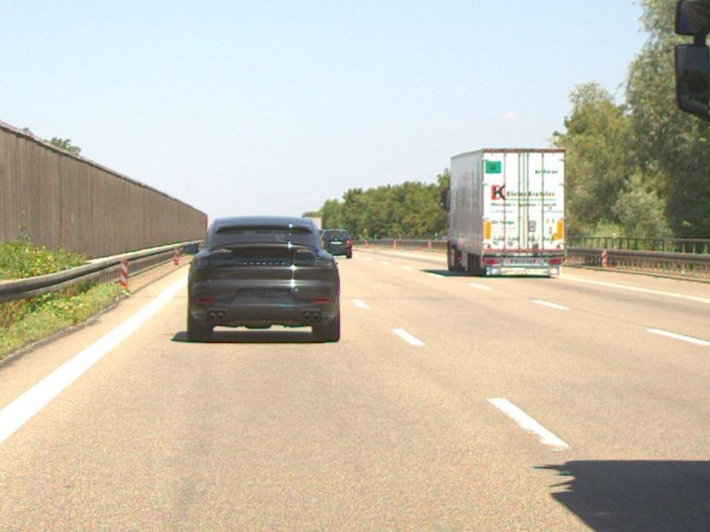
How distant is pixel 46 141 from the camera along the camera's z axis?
60161 mm

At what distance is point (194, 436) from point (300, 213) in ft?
55.5

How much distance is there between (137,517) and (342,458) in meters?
4.06

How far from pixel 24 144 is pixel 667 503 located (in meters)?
40.4

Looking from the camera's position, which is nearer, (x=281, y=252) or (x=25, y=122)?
(x=281, y=252)

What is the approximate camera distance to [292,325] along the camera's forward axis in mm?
36381

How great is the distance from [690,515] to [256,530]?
2.48 metres

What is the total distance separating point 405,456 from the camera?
19637 millimetres

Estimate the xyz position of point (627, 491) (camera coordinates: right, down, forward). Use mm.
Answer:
(1553, 1277, 16927)

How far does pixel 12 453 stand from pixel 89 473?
1.83 meters

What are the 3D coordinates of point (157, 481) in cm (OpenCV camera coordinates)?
(-117, 127, 1747)

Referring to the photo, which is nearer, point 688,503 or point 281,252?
point 688,503

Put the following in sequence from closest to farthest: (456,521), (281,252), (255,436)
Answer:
1. (456,521)
2. (255,436)
3. (281,252)

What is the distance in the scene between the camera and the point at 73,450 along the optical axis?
19754mm

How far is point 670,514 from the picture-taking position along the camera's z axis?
1580 centimetres

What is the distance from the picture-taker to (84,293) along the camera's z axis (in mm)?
49079

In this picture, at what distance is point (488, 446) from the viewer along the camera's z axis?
20505 mm

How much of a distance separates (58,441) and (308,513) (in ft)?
17.4

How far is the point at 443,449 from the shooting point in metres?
20.2

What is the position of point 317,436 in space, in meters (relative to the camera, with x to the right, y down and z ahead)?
(-0.27, 1.21, 21.02)

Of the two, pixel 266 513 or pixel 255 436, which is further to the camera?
pixel 255 436

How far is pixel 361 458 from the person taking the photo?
19.3 meters

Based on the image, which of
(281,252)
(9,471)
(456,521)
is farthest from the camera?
(281,252)
